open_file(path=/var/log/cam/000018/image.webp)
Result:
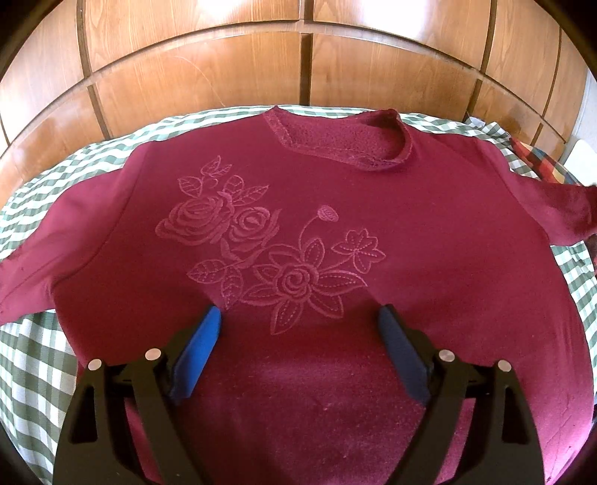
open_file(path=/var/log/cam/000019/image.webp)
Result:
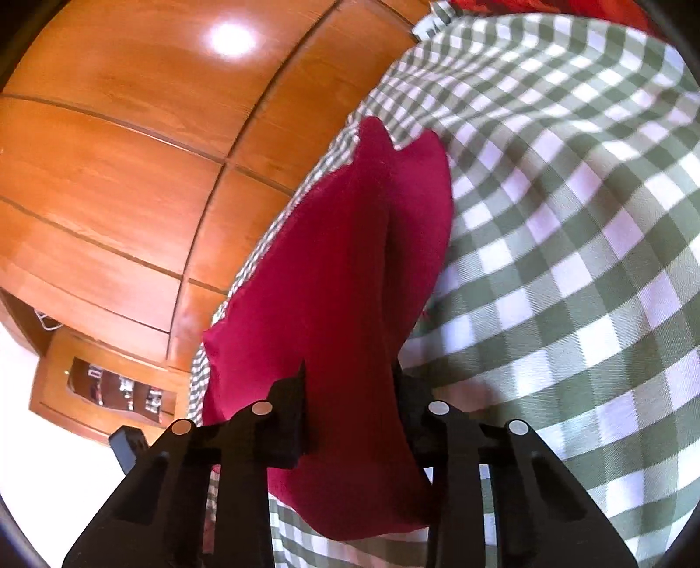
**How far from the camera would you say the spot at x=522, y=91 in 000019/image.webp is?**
about 11 centimetres

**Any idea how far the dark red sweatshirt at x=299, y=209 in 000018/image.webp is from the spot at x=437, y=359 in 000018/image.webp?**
about 11 centimetres

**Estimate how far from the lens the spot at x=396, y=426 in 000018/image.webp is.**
about 8 centimetres

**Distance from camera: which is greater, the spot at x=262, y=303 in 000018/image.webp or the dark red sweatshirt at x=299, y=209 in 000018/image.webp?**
the dark red sweatshirt at x=299, y=209 in 000018/image.webp

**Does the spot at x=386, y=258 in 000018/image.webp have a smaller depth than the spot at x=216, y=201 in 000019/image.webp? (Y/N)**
Y

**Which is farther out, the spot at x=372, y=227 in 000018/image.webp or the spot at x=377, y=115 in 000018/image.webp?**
the spot at x=377, y=115 in 000018/image.webp

